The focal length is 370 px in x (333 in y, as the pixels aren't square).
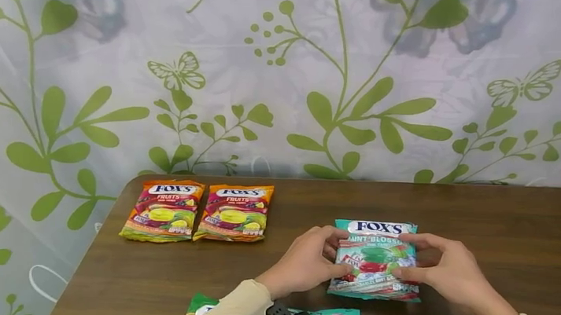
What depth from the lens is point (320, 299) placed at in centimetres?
57.9

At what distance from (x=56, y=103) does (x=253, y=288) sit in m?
0.520

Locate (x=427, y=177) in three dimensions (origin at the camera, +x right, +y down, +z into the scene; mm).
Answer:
(313, 47, 771)

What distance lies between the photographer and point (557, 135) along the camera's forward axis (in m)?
0.682

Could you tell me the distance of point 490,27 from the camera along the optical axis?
539 millimetres

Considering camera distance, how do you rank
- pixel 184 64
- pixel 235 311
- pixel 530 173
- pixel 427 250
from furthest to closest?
pixel 530 173 > pixel 184 64 > pixel 427 250 > pixel 235 311

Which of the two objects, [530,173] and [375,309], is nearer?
[375,309]

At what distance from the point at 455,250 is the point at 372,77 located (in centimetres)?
33.2

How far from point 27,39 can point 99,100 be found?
0.161 m

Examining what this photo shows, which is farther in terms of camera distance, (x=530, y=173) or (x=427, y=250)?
(x=530, y=173)

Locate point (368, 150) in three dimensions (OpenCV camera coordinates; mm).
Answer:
(179, -15, 749)

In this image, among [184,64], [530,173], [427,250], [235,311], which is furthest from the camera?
[530,173]

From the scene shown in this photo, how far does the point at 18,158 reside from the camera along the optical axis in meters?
0.623

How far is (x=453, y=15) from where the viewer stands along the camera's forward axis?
532 millimetres

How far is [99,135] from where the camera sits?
0.770m

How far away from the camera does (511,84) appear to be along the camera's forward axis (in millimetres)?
617

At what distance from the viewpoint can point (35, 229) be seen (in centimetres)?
65.3

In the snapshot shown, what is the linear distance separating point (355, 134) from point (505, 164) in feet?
1.083

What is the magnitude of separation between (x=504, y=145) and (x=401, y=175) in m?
0.204

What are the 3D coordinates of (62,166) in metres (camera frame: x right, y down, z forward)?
(-0.413, 0.021, 0.718)

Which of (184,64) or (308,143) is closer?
(184,64)

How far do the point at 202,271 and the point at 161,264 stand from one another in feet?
0.254

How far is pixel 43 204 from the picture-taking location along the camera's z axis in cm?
67.3
